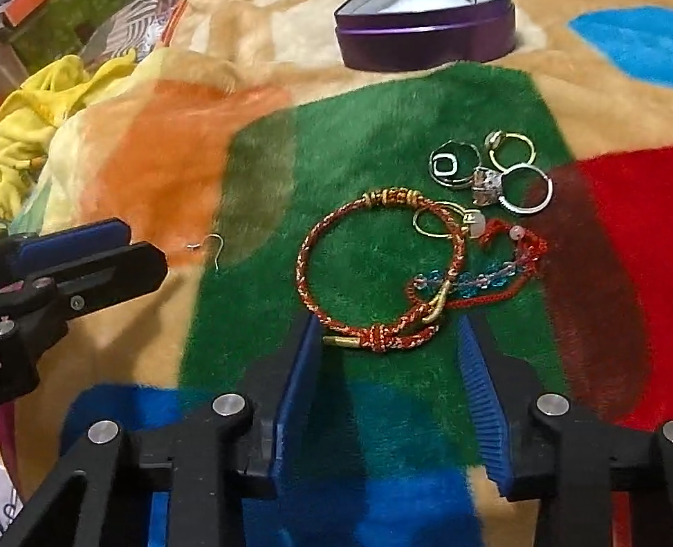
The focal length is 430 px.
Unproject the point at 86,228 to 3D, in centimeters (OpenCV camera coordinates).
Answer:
(-10.6, -1.5, 15.9)

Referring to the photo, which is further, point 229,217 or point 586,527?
point 229,217

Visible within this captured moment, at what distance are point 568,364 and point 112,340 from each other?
15.7 centimetres

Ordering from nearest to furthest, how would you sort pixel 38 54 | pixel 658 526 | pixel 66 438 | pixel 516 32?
pixel 658 526
pixel 66 438
pixel 516 32
pixel 38 54

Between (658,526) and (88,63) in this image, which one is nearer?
(658,526)

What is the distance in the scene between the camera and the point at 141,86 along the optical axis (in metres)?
0.239

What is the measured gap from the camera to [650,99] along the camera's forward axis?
138 millimetres

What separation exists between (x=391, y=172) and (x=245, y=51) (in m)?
0.190

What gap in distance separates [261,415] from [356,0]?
0.774 feet

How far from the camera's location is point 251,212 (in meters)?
0.175

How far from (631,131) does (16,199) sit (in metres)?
0.714

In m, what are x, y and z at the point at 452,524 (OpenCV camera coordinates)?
(0.028, 0.067, 0.095)

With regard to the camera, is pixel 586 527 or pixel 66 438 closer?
pixel 586 527

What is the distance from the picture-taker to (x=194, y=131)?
0.194 meters

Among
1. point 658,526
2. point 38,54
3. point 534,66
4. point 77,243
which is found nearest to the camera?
point 658,526

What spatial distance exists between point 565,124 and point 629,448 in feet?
0.429

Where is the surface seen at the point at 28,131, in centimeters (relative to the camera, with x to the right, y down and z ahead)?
(-50.3, -20.3, 52.7)

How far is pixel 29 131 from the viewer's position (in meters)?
0.528

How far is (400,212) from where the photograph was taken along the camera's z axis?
15.4 cm

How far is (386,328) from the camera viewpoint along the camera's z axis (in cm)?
12.4

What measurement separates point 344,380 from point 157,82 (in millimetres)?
225

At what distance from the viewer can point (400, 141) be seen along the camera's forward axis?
0.578 feet

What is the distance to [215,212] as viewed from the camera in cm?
17.6
